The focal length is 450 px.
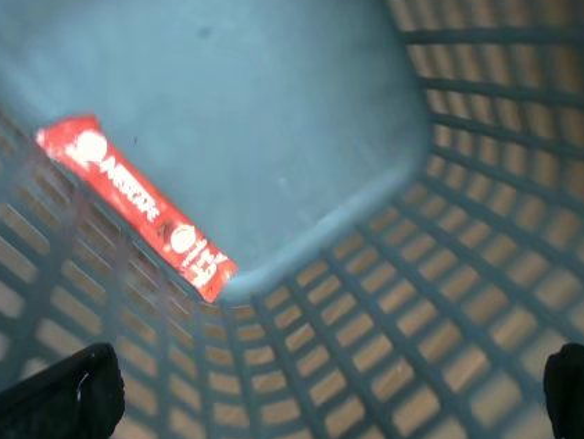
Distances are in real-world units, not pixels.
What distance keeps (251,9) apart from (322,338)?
221mm

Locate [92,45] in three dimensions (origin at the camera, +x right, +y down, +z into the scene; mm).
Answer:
(-114, -101, 269)

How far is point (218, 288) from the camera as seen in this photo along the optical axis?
1.099ft

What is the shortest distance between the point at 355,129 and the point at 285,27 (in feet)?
0.303

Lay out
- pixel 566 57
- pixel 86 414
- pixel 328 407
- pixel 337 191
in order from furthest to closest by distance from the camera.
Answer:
pixel 337 191, pixel 328 407, pixel 566 57, pixel 86 414

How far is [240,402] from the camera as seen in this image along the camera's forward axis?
10.31 inches

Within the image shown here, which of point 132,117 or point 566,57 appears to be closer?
point 566,57

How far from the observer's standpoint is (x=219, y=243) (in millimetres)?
337

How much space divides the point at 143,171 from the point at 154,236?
0.141 ft

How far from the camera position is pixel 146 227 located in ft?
0.989

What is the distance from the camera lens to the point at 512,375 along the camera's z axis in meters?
0.220

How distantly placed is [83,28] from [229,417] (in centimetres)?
23.1

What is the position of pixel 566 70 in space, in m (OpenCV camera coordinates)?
(0.139, -0.075, 0.211)

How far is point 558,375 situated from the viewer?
0.092 m

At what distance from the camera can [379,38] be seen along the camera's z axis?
322 millimetres

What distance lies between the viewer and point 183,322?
0.942 feet

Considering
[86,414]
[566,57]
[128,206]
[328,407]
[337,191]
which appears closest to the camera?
[86,414]

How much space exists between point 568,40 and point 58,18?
0.881 ft

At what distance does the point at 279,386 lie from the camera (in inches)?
10.95

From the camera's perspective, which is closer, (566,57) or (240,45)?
(566,57)

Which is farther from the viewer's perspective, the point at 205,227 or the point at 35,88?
the point at 205,227

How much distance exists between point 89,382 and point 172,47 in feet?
0.789

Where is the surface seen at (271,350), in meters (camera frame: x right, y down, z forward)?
(-0.013, 0.087, 0.304)
